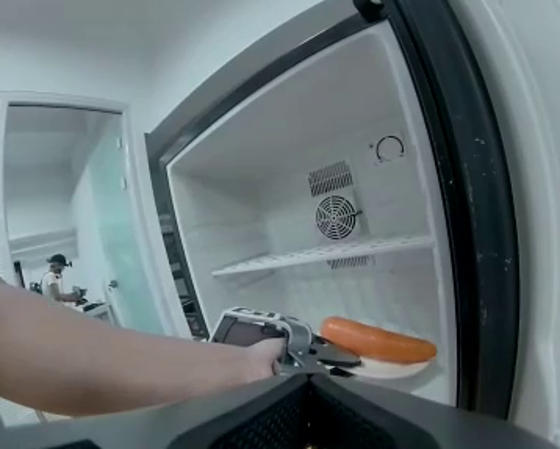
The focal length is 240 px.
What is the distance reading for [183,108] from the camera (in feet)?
5.08

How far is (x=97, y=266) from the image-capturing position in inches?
90.82

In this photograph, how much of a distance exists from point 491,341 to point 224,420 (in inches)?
5.53

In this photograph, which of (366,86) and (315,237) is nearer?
(366,86)

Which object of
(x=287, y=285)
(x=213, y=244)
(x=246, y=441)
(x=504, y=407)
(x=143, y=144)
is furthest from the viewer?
(x=143, y=144)

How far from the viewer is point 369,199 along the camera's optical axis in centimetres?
36.4

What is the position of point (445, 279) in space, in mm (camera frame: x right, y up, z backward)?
(121, -37, -145)

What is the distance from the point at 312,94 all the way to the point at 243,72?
1337 mm

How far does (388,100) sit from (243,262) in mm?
347

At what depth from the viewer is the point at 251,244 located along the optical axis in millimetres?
466

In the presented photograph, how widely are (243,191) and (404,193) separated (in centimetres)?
29.4

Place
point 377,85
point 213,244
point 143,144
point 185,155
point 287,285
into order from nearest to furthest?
point 377,85, point 185,155, point 213,244, point 287,285, point 143,144

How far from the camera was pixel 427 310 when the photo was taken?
1.074 ft

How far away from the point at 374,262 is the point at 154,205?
168.7cm

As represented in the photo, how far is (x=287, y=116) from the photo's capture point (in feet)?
0.92

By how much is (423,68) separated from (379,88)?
0.14m

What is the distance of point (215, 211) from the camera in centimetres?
41.8

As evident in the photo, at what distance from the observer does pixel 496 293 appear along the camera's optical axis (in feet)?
0.29

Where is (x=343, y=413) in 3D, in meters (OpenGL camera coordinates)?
(0.021, -0.068, -0.067)

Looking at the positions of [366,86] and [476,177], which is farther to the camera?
[366,86]

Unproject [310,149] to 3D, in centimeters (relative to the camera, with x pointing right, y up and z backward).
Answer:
(5.0, 12.8, -39.8)

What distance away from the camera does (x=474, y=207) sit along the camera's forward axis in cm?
9.6

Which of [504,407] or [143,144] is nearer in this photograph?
[504,407]
